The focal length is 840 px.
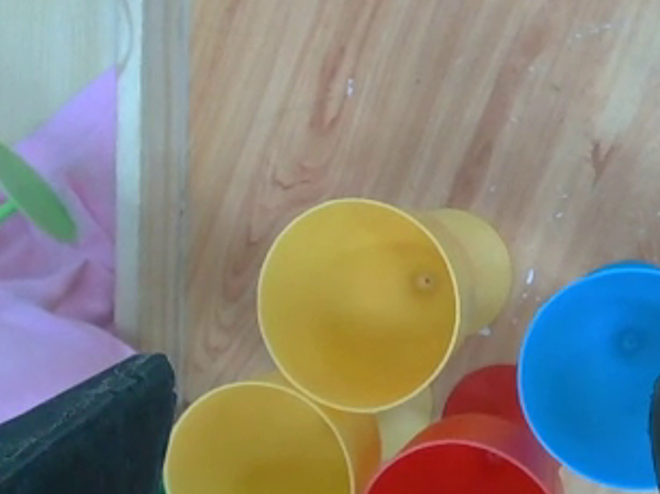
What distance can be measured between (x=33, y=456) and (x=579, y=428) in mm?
265

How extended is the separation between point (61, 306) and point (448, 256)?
0.26 metres

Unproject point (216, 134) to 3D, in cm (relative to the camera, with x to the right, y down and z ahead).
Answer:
(-6.9, -6.9, 52.7)

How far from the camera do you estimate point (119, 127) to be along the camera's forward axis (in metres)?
0.49

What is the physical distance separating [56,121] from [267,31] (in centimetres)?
14.9

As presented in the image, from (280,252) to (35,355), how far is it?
0.10 metres

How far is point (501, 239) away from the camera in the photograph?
472 mm

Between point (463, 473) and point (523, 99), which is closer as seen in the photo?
point (463, 473)

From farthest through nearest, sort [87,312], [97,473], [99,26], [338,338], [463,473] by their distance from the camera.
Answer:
[99,26]
[87,312]
[463,473]
[338,338]
[97,473]

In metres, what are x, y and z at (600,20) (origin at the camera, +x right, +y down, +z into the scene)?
(0.148, -0.124, 0.450)

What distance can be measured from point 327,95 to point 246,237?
10.0cm

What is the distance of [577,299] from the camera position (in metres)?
0.32

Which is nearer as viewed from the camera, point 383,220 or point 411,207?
point 383,220

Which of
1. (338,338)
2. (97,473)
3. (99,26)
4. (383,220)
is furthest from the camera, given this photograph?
(99,26)

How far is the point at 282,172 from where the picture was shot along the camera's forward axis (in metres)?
0.51

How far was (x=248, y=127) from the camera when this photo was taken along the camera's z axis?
520 millimetres

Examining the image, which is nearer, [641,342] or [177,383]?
[641,342]

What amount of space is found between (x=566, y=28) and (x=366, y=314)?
195 millimetres

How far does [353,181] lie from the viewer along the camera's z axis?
49.9 centimetres

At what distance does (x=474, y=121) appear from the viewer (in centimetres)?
47.5

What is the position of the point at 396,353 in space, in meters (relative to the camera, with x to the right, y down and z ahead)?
(0.031, 0.049, 0.383)

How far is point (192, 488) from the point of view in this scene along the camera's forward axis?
0.37 metres

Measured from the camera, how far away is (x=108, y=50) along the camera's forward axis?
1.780 feet
